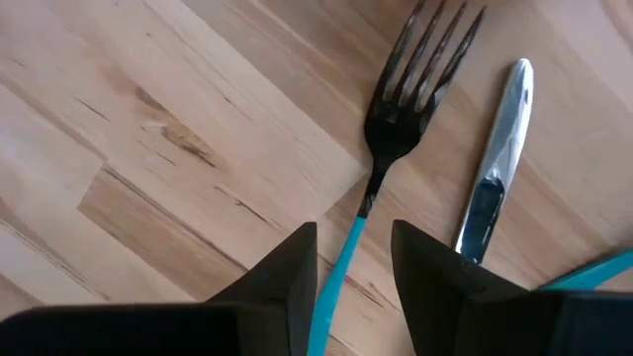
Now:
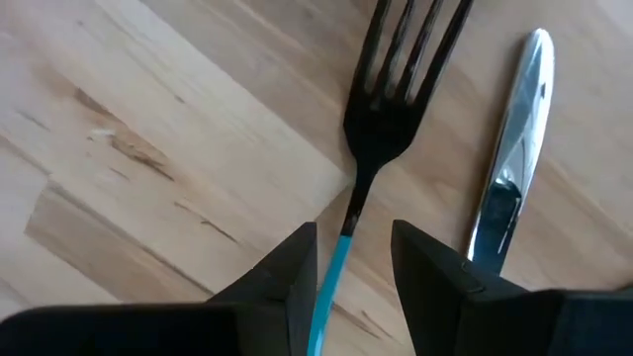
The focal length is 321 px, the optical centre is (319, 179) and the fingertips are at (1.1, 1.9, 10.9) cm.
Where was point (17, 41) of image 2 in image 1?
[88, 45]
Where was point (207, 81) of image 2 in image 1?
[252, 86]
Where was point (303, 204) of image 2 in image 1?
[325, 190]
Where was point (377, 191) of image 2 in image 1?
[388, 181]
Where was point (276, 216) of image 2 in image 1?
[302, 199]
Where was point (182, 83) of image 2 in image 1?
[230, 87]
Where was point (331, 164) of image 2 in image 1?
[351, 158]
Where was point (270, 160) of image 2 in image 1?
[300, 153]
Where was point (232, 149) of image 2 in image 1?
[268, 143]
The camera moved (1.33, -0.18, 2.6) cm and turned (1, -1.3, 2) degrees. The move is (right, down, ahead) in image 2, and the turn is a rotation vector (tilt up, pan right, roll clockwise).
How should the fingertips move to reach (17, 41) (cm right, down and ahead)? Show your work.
Match in image 1: (88, 45)
Lens distortion: small
Corrected for the turn = (88, 45) rotated by (-1, 1.3, -2) degrees = (96, 61)
Shift in x = 96 − 17 = 79 px
Pixels from centre = 96 − 319 = -223 px
Depth = (focal length × move right − pixels from centre × move ahead) ÷ shift = (321 × 1.33 − (-223) × 2.6) ÷ 79 = (426.93 − (-579.8)) ÷ 79 = 1006.73 ÷ 79 = 12.7 cm
Right of the camera ≈ -12.1 cm
Down from the camera ≈ -5.6 cm
Offset = (right, down, depth) − fingertips = (-12.1, -5.6, 12.7) − (1.1, 1.9, 10.9) = (-13.2, -7.5, 1.8) cm
Between the fingers? no
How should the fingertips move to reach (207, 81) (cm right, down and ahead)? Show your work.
Match in image 1: (252, 86)
Lens distortion: small
Corrected for the turn = (252, 86) rotated by (-1, 1.3, -2) degrees = (257, 95)
Shift in x = 257 − 207 = 50 px
Pixels from centre = 257 − 319 = -62 px
Depth = (focal length × move right − pixels from centre × move ahead) ÷ shift = (321 × 1.33 − (-62) × 2.6) ÷ 50 = (426.93 − (-161.2)) ÷ 50 = 588.13 ÷ 50 = 11.8 cm
Right of the camera = (x − centre x) × depth ÷ focal length = (207 − 319) × 11.8 ÷ 321 = -4.1 cm
Down from the camera = (y − centre y) × depth ÷ focal length = (81 − 179) × 11.8 ÷ 321 = -3.6 cm
Offset = (right, down, depth) − fingertips = (-4.1, -3.6, 11.8) − (1.1, 1.9, 10.9) = (-5.2, -5.5, 0.9) cm
Between the fingers? no
